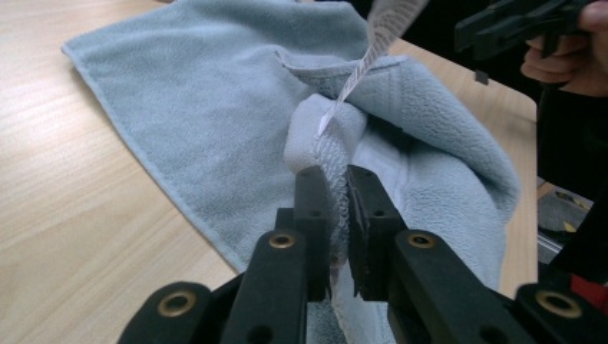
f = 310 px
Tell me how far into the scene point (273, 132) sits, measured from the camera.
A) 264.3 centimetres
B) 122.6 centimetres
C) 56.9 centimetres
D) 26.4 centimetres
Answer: D
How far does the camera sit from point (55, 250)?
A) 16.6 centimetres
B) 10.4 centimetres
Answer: A
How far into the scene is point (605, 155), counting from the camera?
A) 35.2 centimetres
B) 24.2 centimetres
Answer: A
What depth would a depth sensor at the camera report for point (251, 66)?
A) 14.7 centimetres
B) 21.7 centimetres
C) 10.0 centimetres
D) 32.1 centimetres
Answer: D
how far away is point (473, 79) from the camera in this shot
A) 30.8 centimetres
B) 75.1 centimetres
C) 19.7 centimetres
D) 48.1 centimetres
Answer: D
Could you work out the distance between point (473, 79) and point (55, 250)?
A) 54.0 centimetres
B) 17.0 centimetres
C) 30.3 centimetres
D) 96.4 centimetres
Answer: A
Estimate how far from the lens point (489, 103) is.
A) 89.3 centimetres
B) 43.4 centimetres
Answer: B
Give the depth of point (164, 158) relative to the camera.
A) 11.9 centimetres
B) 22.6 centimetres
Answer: B
